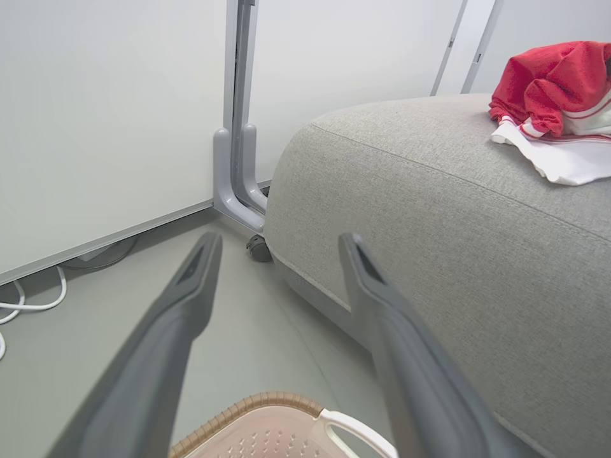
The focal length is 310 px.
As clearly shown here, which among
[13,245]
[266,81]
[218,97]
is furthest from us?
[266,81]

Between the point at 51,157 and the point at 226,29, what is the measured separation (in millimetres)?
364

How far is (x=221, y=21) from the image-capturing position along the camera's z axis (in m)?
0.525

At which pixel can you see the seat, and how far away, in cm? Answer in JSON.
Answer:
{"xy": [455, 242], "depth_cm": 31.5}

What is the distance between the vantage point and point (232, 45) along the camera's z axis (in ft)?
1.853

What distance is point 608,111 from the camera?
1.103ft

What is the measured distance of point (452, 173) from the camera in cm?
32.5

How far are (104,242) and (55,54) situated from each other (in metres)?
0.312

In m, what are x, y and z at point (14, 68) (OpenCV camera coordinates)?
(-0.357, -0.198, 0.341)

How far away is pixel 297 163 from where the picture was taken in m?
0.438

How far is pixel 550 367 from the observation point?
0.285 metres

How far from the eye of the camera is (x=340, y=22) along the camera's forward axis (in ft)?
2.459

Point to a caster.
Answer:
(259, 249)

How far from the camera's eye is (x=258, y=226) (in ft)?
2.193

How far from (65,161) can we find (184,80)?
23.7cm

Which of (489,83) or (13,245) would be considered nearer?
(13,245)

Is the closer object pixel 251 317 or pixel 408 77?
pixel 251 317

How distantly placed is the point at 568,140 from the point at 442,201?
18.1 cm

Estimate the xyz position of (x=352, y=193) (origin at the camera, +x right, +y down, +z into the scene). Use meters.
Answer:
(0.057, -0.044, 0.379)
